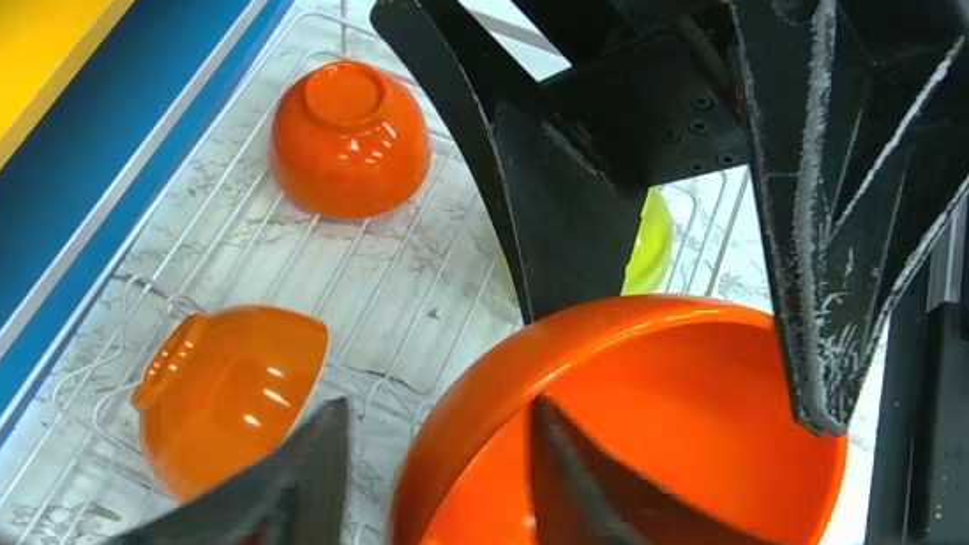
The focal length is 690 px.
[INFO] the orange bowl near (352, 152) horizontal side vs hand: Left
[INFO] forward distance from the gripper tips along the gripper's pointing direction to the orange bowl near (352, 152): 27.5 centimeters
